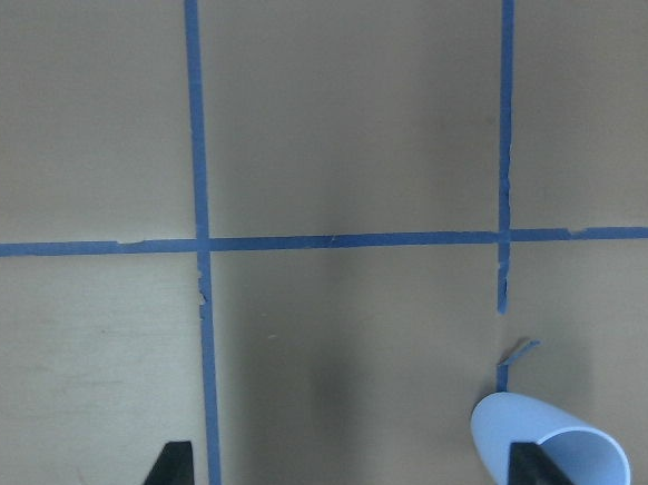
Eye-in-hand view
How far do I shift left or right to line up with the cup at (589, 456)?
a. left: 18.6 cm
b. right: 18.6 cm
b. right: 18.6 cm
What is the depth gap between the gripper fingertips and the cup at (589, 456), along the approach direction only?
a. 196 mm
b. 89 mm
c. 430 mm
a. 196 mm
